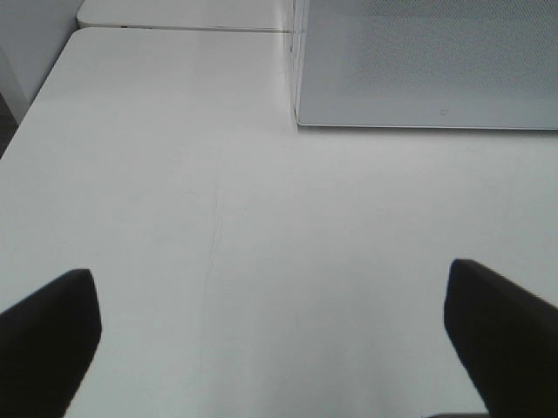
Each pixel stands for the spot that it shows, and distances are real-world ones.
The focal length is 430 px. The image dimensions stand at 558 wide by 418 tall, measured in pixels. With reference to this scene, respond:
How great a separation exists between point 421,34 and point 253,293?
31.1 centimetres

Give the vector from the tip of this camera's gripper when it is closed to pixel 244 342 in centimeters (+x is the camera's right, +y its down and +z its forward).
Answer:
(-2.8, 9.8, 24.5)

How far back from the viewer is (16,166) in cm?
49.6

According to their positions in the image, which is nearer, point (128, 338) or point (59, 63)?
point (128, 338)

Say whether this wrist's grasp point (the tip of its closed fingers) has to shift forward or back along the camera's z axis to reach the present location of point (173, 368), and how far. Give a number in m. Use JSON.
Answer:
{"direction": "forward", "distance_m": 0.230}

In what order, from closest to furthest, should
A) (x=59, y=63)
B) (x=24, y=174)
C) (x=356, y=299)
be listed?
(x=356, y=299), (x=24, y=174), (x=59, y=63)

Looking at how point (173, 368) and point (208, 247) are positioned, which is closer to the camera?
point (173, 368)

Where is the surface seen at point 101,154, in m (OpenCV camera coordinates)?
(-0.208, -0.042, 0.512)

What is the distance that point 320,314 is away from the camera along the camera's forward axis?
1.261ft

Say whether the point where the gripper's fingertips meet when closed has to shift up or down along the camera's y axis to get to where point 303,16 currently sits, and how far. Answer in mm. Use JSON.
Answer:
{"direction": "up", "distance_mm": 209}

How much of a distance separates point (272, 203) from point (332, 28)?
0.624 ft

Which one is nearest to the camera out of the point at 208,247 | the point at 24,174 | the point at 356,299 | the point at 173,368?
the point at 173,368

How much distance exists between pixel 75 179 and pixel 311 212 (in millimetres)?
266

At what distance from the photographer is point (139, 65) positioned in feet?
2.080

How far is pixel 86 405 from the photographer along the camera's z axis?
331mm

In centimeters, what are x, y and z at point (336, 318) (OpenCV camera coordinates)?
(5.2, 11.4, 38.2)

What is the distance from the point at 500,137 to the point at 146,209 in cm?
43.5

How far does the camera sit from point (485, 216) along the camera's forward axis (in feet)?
1.510

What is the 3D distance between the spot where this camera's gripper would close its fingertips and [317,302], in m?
0.283

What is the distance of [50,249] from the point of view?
0.423 metres

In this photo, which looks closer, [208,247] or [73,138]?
[208,247]

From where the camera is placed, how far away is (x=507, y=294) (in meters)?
0.098

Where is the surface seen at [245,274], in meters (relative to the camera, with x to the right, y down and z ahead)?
(-0.030, 0.081, 0.409)

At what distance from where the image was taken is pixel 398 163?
51.1cm

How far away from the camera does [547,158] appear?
0.519 m

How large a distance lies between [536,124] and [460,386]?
1.156 ft

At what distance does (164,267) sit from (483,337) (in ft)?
1.142
